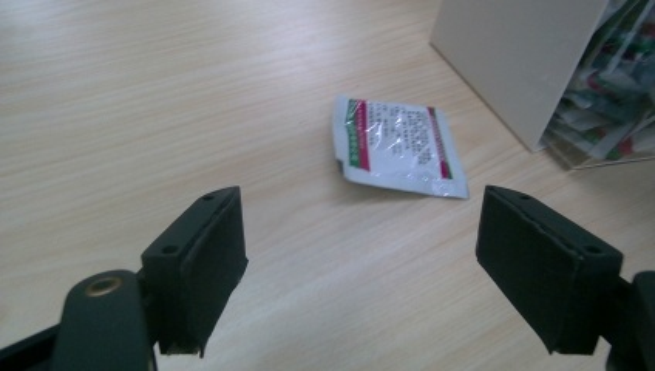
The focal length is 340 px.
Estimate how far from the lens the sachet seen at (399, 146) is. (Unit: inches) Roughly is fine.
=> 8 in
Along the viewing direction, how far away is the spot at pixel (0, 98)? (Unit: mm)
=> 217 mm
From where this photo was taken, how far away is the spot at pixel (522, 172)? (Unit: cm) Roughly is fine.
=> 21 cm
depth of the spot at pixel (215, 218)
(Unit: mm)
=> 80 mm
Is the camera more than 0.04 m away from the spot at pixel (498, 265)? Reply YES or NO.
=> YES
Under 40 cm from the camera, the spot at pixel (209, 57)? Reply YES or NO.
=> YES
